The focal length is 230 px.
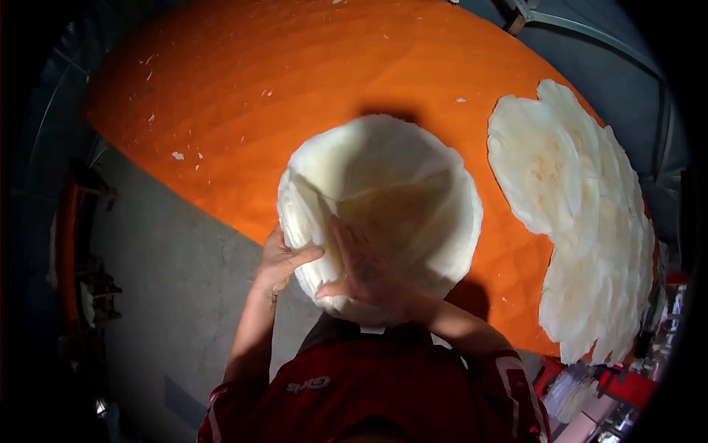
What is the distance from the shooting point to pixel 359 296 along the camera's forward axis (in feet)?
0.94

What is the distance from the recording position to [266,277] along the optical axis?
287 millimetres

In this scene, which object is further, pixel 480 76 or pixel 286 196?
pixel 480 76

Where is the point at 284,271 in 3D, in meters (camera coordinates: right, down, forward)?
(-0.096, 0.069, 0.295)

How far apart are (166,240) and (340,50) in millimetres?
1694

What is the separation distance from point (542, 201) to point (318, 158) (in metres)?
0.56

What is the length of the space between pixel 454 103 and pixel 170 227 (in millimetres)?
1829

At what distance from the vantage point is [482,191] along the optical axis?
1.429 feet

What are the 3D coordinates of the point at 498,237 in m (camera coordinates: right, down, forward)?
(0.323, 0.035, 0.431)

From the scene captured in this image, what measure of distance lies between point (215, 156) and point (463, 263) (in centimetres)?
57.9

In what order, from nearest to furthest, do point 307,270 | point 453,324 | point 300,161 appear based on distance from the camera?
point 453,324, point 307,270, point 300,161

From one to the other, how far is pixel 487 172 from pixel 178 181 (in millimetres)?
739

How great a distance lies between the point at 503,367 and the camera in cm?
20.1

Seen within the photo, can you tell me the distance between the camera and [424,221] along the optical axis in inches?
15.29

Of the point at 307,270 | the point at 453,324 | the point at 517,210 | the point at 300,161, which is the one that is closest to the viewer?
the point at 453,324

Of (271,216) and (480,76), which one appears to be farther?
(480,76)

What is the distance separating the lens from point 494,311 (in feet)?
1.42

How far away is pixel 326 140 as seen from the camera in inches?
15.66

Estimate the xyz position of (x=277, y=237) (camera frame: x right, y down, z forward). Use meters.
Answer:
(-0.114, 0.024, 0.323)

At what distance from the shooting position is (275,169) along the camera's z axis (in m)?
0.43

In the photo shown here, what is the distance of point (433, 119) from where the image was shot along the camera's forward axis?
435 mm

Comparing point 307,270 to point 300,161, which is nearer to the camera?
point 307,270

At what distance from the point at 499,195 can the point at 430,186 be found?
7.64 inches
